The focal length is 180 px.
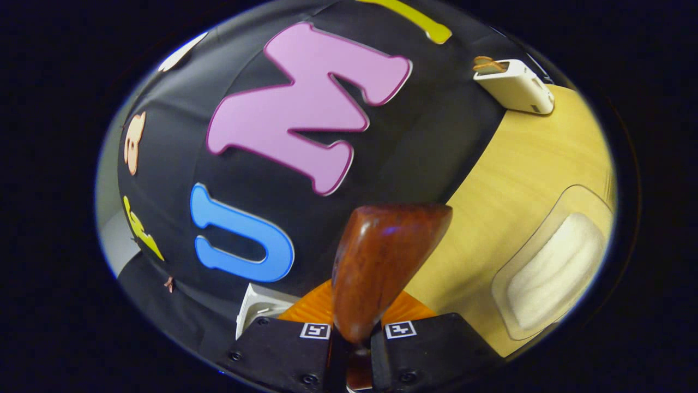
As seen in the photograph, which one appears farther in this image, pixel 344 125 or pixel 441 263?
pixel 441 263

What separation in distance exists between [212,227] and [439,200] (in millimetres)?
582

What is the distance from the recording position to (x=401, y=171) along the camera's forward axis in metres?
0.362

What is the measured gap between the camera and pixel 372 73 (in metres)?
0.246

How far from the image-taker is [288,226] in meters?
0.359

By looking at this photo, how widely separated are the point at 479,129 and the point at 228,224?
0.691m

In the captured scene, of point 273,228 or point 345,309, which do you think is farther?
point 273,228

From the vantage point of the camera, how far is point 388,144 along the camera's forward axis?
32.8 cm

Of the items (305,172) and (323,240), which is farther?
(323,240)

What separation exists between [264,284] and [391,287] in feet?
1.713

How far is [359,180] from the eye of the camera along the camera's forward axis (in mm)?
351

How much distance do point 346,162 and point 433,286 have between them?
405mm

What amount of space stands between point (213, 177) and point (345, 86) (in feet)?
1.075

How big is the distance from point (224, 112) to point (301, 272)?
473 millimetres

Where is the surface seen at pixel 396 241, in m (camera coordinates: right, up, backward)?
(0.015, -0.015, -0.055)

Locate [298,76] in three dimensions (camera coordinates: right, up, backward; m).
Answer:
(-0.093, 0.255, -0.229)

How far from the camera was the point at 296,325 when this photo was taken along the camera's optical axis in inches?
2.50

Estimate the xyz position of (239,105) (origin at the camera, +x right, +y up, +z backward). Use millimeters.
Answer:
(-205, 204, -231)

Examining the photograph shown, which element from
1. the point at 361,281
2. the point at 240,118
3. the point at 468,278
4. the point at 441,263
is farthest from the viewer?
the point at 441,263

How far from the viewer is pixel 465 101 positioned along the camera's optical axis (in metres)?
0.305

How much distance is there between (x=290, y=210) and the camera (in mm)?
346

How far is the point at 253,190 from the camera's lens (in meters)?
0.311

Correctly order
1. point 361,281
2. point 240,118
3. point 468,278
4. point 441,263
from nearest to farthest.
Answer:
1. point 361,281
2. point 240,118
3. point 468,278
4. point 441,263
